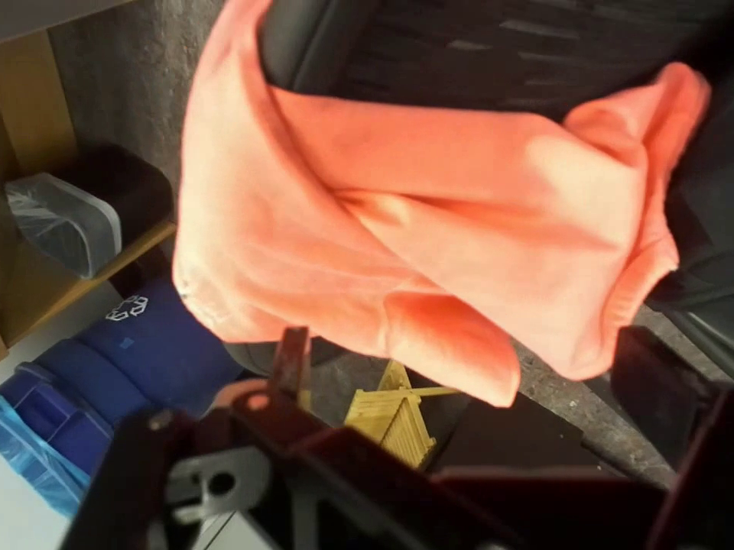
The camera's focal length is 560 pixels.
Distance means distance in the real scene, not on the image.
Operator: Now find how far point (34, 311) is from point (664, 516).
Robot: 204.1 centimetres
Operator: Now find how far point (24, 157) is from point (308, 227).
Robot: 203.3 centimetres
Operator: Now find how far point (425, 159) is from point (258, 266).
Robot: 7.2 centimetres
Operator: i need the depth for point (258, 266)
Robot: 20.6 centimetres
Operator: From the viewpoint of this shot, is point (88, 188) under 400 centimetres away? True or false?
Robot: true
Operator: Would you say point (425, 159) sits under 8 centimetres away from the camera? True or false?
Robot: false
Operator: Is point (664, 516) nearer to the camera than point (24, 157), or the other way round?
Robot: point (664, 516)
Operator: Can you tell how far point (308, 227) is from the camera?
Robot: 18.5 centimetres
